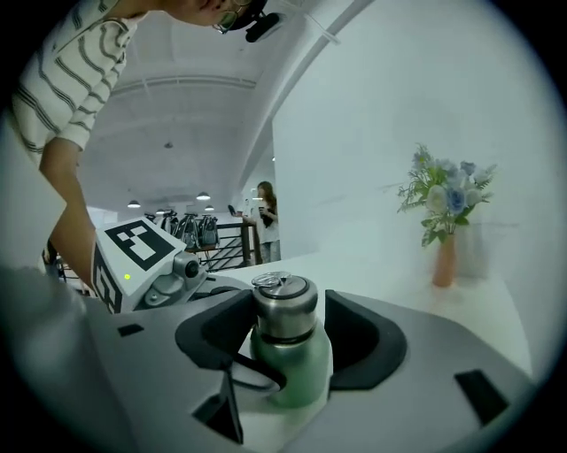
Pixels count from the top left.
Query: Which is farther out, the silver lid seen at column 283, row 309 or the surface at column 319, row 142?
Result: the surface at column 319, row 142
Query: Who is nearer to the camera, the surface at column 365, row 126 or the surface at column 236, row 124?
Result: the surface at column 365, row 126
Query: how much further is the surface at column 247, row 142 than the surface at column 171, row 233 from the cam
No need to be exact.
Result: about 0.9 meters
Query: Could you estimate how far the surface at column 198, row 249 is from the camera? No need to be exact.
Result: about 1.5 meters
Query: Find the depth of the surface at column 226, row 125. No need to be exact.
Result: about 2.8 meters
Query: what's the real distance the surface at column 198, row 249 to the silver lid seen at column 283, row 309
No need to be exact.
Result: about 1.8 meters
